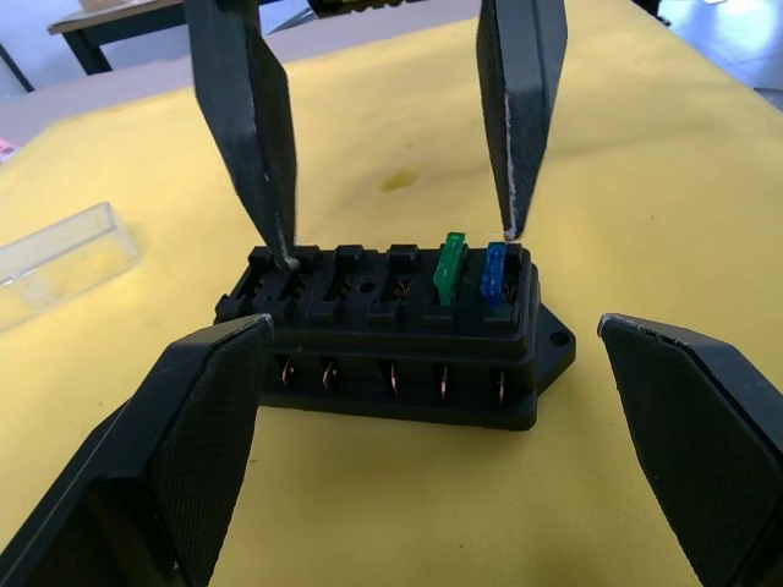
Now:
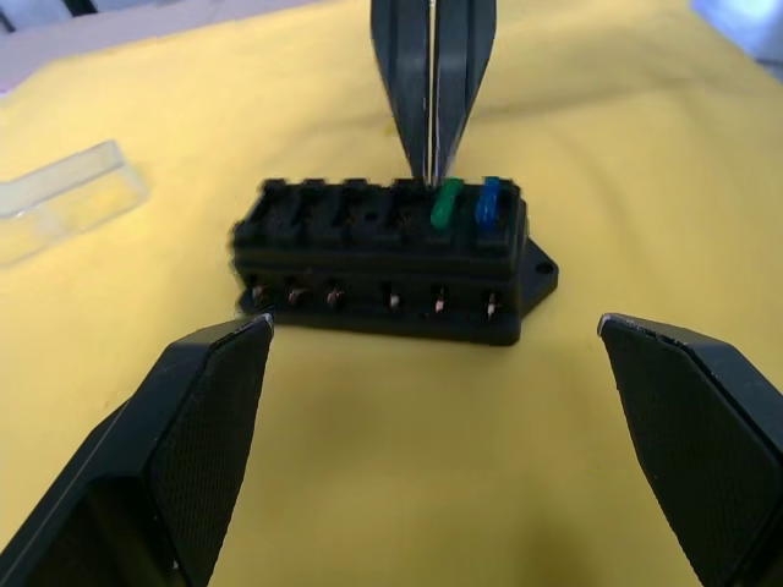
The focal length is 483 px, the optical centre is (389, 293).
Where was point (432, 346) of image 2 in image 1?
[439, 429]
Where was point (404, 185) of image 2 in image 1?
[401, 252]
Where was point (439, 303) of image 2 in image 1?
[444, 385]
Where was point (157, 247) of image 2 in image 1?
[147, 315]
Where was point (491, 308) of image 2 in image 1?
[502, 390]
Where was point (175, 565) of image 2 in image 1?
on the gripper
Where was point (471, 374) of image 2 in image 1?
[483, 463]
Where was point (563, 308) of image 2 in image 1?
[582, 383]
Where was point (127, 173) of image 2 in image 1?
[121, 235]
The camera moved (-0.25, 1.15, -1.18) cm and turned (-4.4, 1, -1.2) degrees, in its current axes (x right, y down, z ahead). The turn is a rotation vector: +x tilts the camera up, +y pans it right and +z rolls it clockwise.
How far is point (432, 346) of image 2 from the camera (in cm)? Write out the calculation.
Match in image 1: (439, 429)
Lens distortion: small
With the camera's turn undone = (439, 429) rotated by (4.4, -1, 1.2) degrees = (427, 390)
Shift in y = 390 - 346 = 44 px
Pixels from centre = 390 - 293 = 97 px
Depth = (focal length · move down - pixels from centre · move ahead) / shift = (483 · 1.15 - 97 · (-1.18)) / 44 = (555.45 - (-114.46)) / 44 = 669.91 / 44 = 15.2 cm
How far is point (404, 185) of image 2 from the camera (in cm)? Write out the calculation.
Match in image 1: (401, 252)
Lens distortion: small
With the camera's turn undone = (401, 252) rotated by (4.4, -1, 1.2) degrees = (394, 215)
Shift in y = 215 - 185 = 30 px
Pixels from centre = 215 - 293 = -78 px
Depth = (focal length · move down - pixels from centre · move ahead) / shift = (483 · 1.15 - (-78) · (-1.18)) / 30 = (555.45 - 92.04) / 30 = 463.41 / 30 = 15.4 cm
